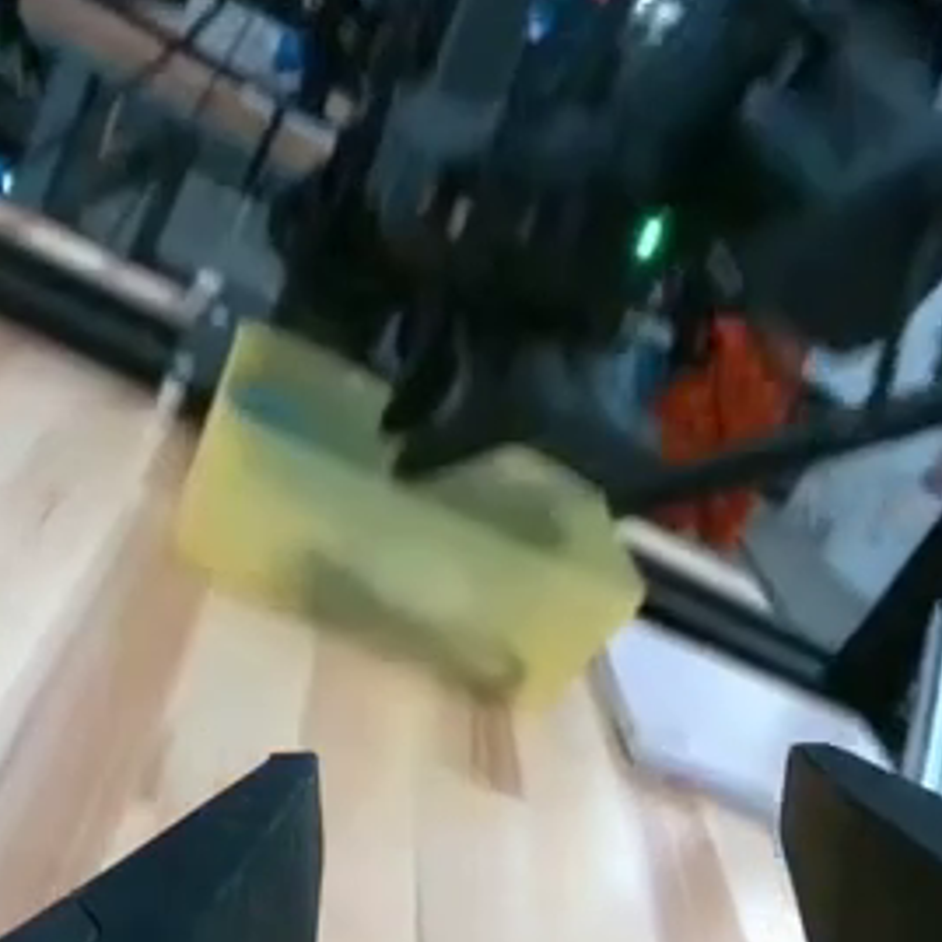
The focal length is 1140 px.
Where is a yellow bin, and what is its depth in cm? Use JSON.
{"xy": [463, 569], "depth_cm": 44.5}
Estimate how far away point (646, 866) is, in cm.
41.4
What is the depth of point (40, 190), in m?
1.758
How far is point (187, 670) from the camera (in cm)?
37.2
